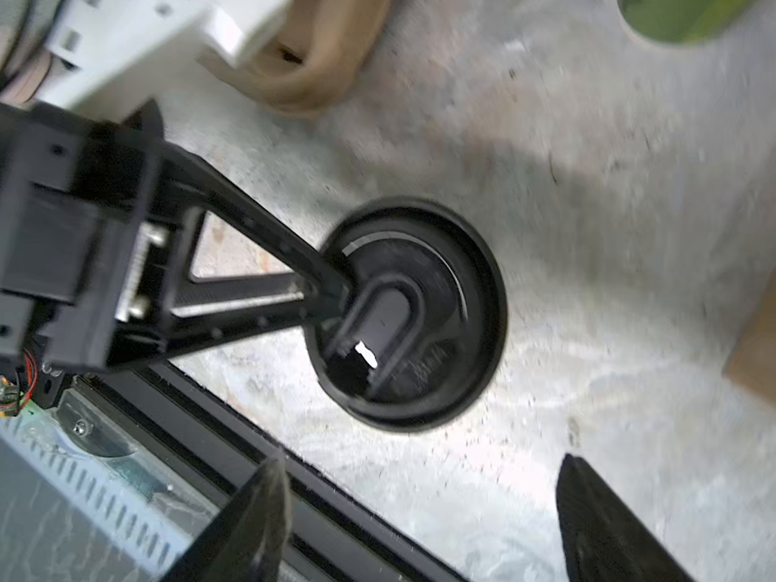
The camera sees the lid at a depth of 0.157 metres.
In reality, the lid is 0.062 metres wide.
